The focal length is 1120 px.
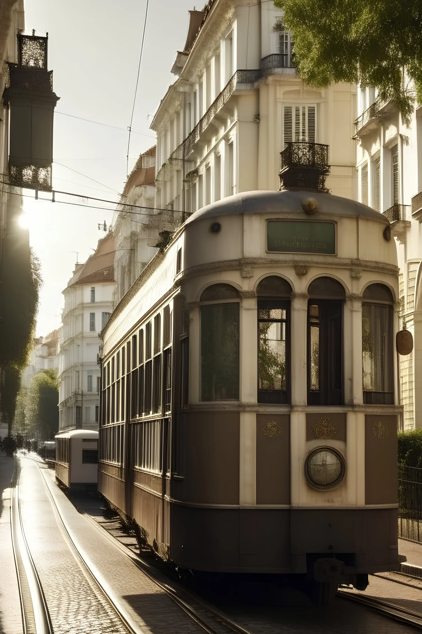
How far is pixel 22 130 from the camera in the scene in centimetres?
2374

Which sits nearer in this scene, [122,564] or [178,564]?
[178,564]

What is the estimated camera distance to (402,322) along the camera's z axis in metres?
26.4

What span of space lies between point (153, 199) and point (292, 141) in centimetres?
2354

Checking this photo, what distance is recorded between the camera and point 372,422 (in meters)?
10.5

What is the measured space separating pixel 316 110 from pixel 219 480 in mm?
29108

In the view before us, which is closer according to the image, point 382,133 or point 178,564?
point 178,564

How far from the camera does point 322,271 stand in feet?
34.8

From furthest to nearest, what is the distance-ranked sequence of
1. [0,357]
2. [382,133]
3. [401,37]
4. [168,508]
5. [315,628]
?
1. [0,357]
2. [382,133]
3. [401,37]
4. [168,508]
5. [315,628]

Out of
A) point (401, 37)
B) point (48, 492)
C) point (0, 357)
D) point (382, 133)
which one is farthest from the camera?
point (0, 357)

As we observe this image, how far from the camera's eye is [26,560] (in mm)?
15952

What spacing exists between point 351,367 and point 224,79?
3153 centimetres

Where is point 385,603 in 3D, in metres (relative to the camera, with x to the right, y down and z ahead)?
(1.78, 2.91, 11.38)

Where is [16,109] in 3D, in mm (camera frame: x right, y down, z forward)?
(-4161, -4435, 23811)

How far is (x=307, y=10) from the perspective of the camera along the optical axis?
16.2 meters

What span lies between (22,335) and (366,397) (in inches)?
1459

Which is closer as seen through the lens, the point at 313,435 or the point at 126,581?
the point at 313,435

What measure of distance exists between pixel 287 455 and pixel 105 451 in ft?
42.9

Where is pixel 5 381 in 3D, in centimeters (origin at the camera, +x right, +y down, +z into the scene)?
(-1190, 371, 6454)

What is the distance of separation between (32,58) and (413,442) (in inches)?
472

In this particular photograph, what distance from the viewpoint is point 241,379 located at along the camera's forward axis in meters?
10.4

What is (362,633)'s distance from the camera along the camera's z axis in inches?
370

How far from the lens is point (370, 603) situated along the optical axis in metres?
11.2
